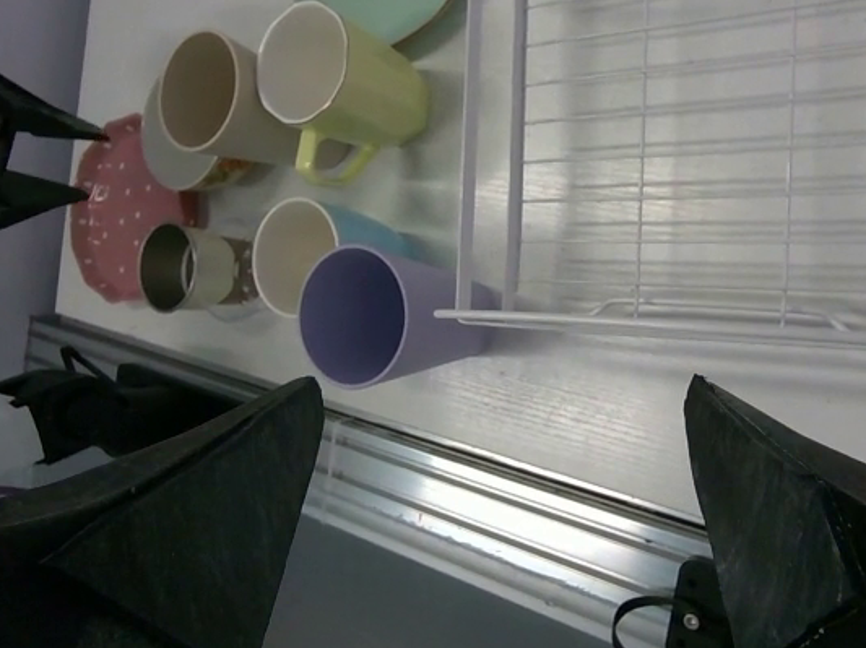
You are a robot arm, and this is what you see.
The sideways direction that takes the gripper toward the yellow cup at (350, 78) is left.
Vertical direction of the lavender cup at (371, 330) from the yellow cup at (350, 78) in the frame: down
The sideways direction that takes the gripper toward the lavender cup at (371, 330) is left.
